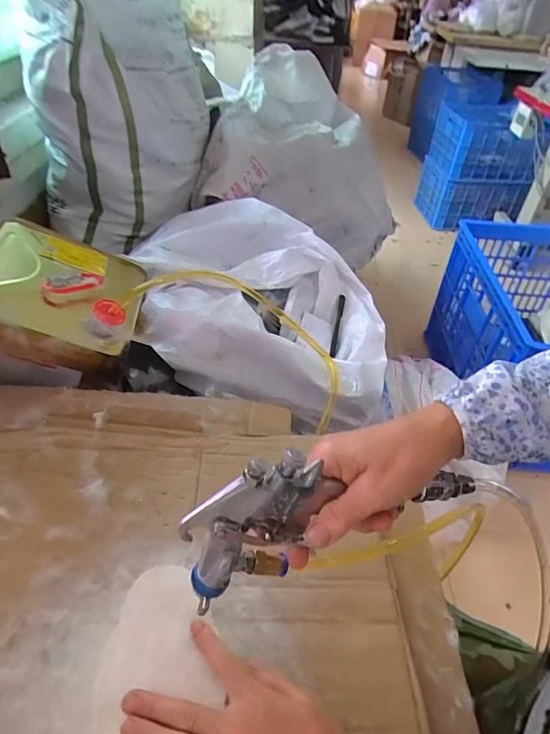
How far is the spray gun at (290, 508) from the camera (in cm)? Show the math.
Endpoints: (180, 537), (476, 487)
Actual size ≈ 20.9 cm
Size in the image = √((476 - 180)² + (537 - 487)²) = 300 px
Focal length ≈ 450 px
Depth = focal length × actual size / size in the image = 450 × 20.9 / 300 = 31.4 cm
